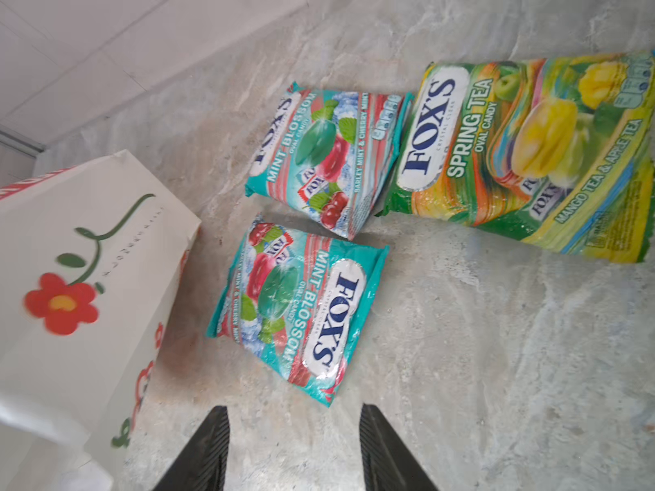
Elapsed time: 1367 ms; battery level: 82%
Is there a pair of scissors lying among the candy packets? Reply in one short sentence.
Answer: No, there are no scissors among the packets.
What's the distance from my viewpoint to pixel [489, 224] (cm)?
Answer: 21.7 cm
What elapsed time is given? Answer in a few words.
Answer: 1367 ms
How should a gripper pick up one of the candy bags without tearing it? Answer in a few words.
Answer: Grip it gently around the middle.
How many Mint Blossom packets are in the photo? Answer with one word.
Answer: Two
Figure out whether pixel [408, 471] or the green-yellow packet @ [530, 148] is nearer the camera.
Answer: pixel [408, 471]
